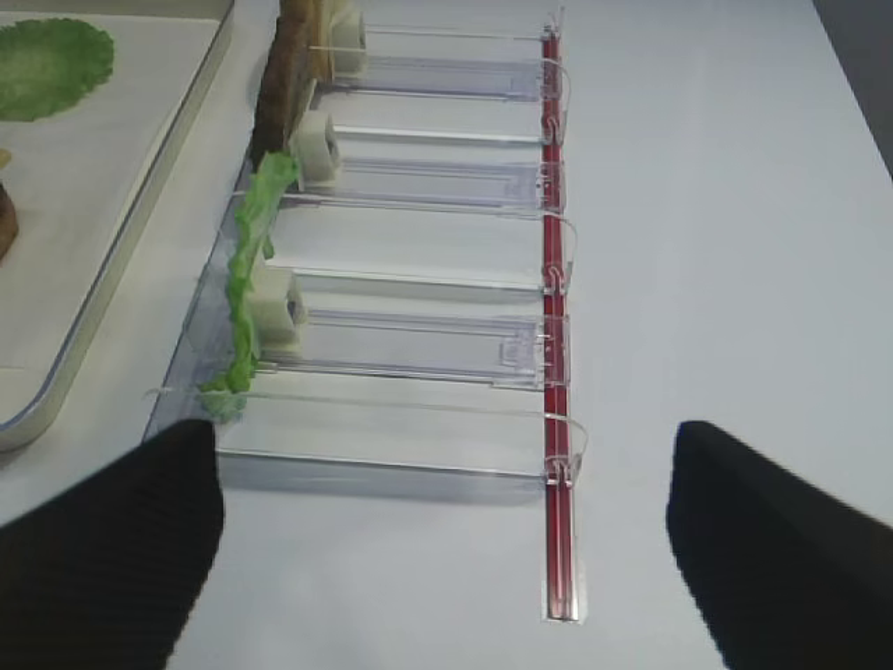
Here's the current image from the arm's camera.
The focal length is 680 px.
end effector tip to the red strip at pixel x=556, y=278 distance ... 25.0cm
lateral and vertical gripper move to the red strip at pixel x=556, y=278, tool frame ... right: 5.8cm; down: 4.8cm
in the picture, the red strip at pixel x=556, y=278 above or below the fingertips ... above
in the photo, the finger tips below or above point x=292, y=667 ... above
